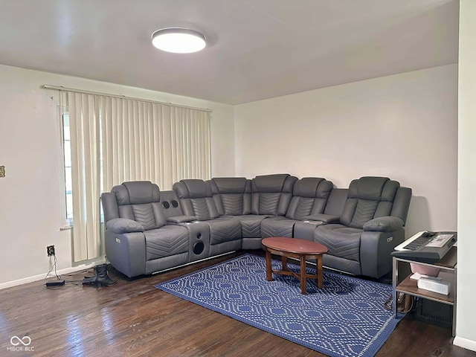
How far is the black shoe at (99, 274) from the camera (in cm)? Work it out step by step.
Edge pixels: (82, 282), (116, 282)
Actual size across the view ≈ 37.8 cm
Size in pixels = 116 - 82 = 34 px
Focal length ≈ 310 px
Distance from the camera = focal length * actual size / size in pixels = 310 * 37.8 / 34 = 344.6 cm
